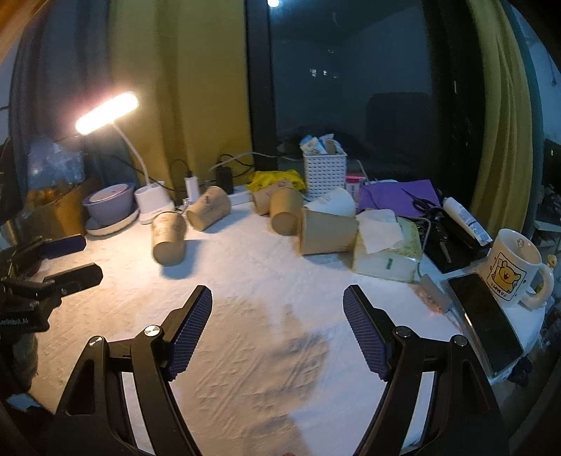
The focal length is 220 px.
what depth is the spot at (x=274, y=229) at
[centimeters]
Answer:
The depth is 39.6 centimetres.
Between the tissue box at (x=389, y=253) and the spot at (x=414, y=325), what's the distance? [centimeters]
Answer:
That's roughly 9.8 centimetres.
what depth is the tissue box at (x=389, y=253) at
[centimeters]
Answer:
24.9 centimetres from the camera.
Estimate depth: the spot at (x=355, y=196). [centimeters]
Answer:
About 49.3 centimetres.
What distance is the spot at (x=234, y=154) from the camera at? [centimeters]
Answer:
About 53.9 centimetres from the camera.
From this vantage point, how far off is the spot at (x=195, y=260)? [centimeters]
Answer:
Estimated at 34.6 centimetres.
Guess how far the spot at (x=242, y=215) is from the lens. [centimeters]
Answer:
Looks like 48.9 centimetres.
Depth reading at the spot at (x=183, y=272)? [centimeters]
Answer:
I'd say 31.9 centimetres.
